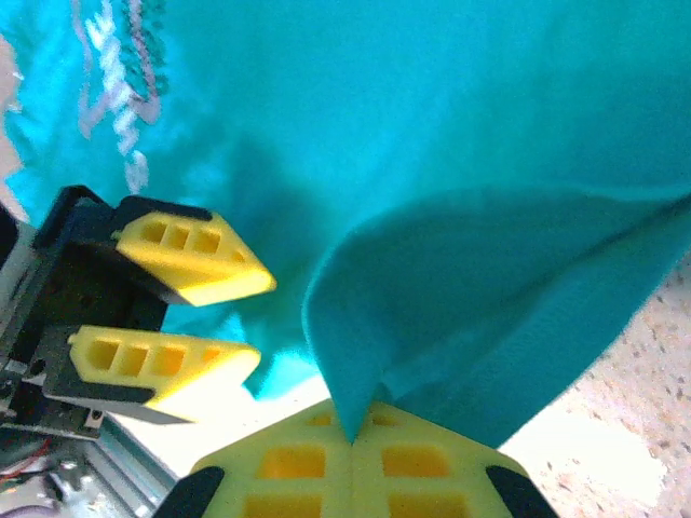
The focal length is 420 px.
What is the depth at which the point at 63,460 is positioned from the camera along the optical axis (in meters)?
0.474

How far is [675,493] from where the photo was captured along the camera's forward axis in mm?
123

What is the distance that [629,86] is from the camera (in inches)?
4.74

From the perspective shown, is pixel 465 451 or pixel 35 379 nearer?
pixel 465 451

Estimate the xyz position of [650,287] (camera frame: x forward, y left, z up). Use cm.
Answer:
(12.1, -8.8, -0.7)

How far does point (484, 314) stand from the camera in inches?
5.75

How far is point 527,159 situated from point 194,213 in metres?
0.132

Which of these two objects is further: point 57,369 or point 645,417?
point 57,369

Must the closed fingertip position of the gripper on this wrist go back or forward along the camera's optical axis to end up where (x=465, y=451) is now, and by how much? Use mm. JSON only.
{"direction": "back", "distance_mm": 26}

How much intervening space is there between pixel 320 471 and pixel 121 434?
14.93 inches

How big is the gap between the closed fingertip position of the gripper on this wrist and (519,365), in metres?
0.066

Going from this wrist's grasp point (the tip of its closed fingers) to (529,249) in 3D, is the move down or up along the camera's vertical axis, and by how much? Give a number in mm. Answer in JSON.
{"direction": "up", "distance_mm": 39}

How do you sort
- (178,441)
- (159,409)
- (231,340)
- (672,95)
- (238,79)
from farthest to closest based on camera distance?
(178,441)
(231,340)
(238,79)
(159,409)
(672,95)

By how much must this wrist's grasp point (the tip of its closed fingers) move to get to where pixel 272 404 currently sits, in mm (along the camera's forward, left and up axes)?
(141, 43, -44)

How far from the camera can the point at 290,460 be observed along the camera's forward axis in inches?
2.85

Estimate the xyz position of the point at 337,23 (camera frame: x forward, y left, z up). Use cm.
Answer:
(18.0, 0.4, 10.3)

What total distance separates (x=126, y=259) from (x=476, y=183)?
145mm

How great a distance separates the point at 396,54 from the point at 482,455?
0.149 meters

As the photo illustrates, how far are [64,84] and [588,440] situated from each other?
454mm

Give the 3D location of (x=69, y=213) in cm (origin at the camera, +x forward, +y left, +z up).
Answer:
(18.6, 12.3, 2.2)

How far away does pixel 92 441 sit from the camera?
41.8cm

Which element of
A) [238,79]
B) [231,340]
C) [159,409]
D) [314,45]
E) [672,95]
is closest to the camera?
[672,95]

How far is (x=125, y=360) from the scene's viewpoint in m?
0.150

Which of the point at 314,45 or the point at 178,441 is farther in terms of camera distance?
the point at 178,441

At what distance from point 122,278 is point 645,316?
20.8 centimetres

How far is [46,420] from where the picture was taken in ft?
0.549

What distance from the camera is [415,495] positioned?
58 mm
